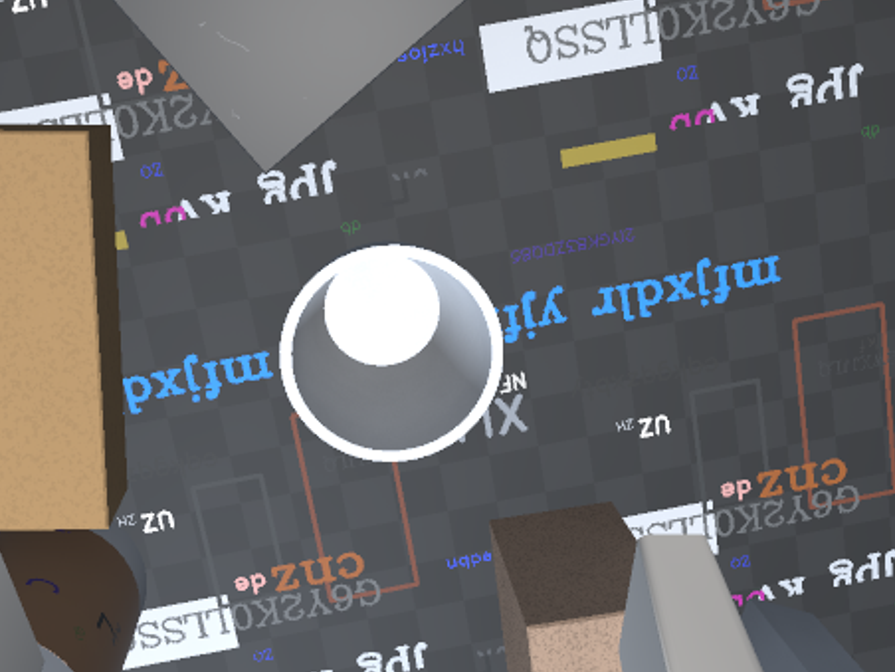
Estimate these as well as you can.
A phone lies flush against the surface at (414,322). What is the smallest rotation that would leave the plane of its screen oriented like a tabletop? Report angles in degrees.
0
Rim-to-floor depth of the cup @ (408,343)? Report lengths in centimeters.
5.8
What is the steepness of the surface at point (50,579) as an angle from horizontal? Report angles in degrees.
90
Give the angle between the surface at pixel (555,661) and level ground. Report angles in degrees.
0
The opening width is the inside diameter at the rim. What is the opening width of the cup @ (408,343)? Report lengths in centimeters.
5.6
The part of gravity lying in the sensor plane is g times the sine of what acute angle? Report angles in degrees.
16
